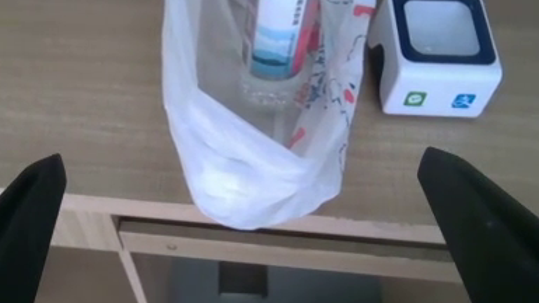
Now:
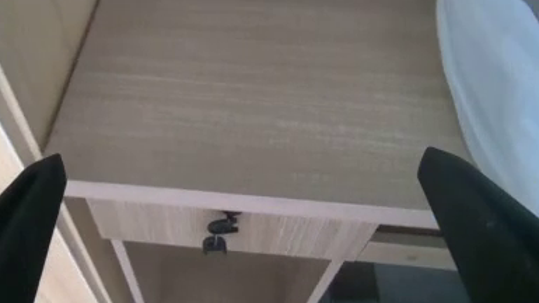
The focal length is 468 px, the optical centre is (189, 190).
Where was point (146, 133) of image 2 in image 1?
out of view
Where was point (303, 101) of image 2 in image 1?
[39, 93]
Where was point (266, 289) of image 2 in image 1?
hidden
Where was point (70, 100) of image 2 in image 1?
out of view
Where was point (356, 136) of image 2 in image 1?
[77, 126]
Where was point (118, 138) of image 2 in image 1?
out of view
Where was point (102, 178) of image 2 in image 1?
out of view
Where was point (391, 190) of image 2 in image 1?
[89, 177]
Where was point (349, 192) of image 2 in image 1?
hidden
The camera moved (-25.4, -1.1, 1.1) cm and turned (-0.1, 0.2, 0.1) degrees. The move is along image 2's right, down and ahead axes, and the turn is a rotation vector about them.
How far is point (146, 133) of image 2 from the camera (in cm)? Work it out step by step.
Match in image 1: out of view, so can't triangulate
Depth by eye ≈ 41.9 cm
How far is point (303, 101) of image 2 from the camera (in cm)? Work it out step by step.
Match in image 1: (39, 93)
Lens distortion: small
With the camera's turn undone = (39, 93) rotated by (0.1, -0.2, -0.1) degrees = (37, 92)
Shift in x = 37 - 303 = -266 px
Pixels from centre = 37 - 189 = -152 px
Depth = (focal length · move right - pixels from centre · move ahead) / shift = (468 · (-25.4) - (-152) · 1.1) / (-266) = (-11887.2 - (-167.2)) / (-266) = -11720 / (-266) = 44.1 cm
